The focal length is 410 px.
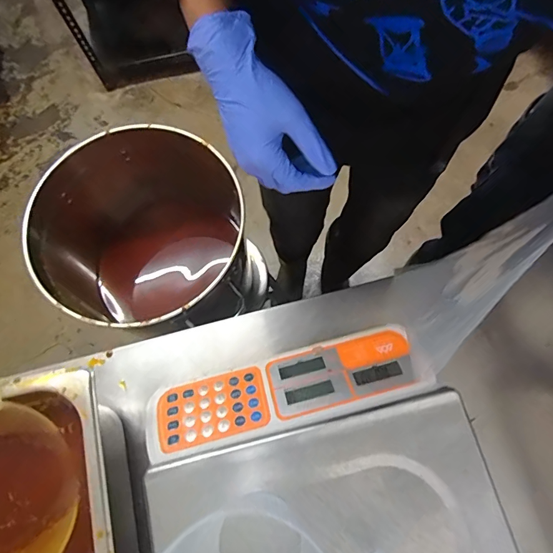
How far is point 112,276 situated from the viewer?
37.23 inches

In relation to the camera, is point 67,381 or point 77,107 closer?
point 67,381

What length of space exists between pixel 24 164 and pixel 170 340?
58.50 inches

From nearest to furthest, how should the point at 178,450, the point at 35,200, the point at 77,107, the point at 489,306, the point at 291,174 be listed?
the point at 291,174 → the point at 178,450 → the point at 489,306 → the point at 35,200 → the point at 77,107

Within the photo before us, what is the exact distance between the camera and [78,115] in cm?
167.9

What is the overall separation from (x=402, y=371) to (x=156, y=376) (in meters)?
0.311

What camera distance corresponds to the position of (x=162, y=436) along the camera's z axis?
44.0 cm

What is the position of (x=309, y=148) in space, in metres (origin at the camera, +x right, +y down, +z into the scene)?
(0.030, -0.117, 0.374)

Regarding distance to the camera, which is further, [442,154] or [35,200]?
[35,200]

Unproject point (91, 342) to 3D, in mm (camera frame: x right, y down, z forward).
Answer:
(-646, 232, 1422)

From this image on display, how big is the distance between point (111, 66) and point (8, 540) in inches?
68.26

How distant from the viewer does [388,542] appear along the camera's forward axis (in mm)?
368

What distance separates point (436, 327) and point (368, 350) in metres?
0.098

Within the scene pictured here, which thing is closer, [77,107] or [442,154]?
[442,154]

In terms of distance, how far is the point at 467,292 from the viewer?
50.8 cm

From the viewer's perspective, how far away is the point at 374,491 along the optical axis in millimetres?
384

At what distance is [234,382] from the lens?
1.552ft

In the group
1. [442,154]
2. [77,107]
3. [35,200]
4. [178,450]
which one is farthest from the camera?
[77,107]

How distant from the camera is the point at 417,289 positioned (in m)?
0.546

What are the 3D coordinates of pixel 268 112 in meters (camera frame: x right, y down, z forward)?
(-0.007, -0.145, 0.360)

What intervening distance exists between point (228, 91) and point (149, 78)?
1.622 meters

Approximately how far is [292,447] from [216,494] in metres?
0.086

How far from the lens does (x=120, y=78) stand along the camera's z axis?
5.593ft
